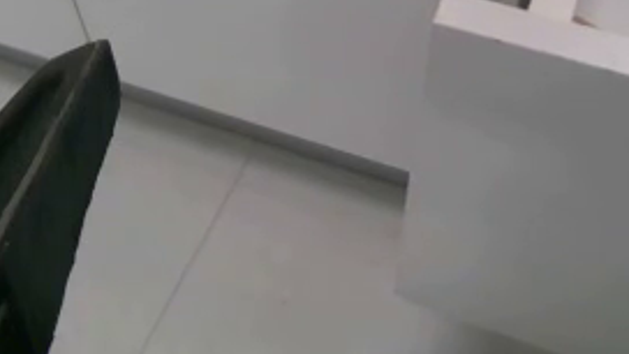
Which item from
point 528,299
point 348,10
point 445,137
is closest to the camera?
point 445,137

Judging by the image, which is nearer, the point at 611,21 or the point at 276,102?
the point at 611,21

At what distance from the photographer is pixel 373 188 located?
817 millimetres

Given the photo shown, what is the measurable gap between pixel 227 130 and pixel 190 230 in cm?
12.9

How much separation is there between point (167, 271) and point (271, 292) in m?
0.110

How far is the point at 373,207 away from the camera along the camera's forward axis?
805 millimetres

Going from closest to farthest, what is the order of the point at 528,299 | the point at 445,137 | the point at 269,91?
1. the point at 445,137
2. the point at 528,299
3. the point at 269,91

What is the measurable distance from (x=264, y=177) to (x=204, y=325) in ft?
0.565

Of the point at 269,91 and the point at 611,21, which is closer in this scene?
the point at 611,21

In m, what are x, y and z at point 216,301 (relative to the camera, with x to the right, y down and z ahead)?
(-0.098, 0.121, 0.760)

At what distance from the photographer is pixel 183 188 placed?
0.830 m

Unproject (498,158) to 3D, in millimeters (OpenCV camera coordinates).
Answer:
(72, -8, 298)

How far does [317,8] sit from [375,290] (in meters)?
0.301

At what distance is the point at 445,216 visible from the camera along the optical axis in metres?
0.344

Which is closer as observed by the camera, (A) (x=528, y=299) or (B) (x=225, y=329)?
(A) (x=528, y=299)

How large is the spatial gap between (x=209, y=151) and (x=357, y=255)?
0.209 metres

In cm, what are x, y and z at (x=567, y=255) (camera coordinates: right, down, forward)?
(11.2, 3.5, 33.4)

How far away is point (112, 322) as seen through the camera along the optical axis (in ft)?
2.478

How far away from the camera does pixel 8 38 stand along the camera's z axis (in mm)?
799

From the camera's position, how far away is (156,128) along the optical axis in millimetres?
873

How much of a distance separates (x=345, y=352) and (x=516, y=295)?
0.376 m

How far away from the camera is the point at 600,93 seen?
251 millimetres

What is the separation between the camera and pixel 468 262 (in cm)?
36.8
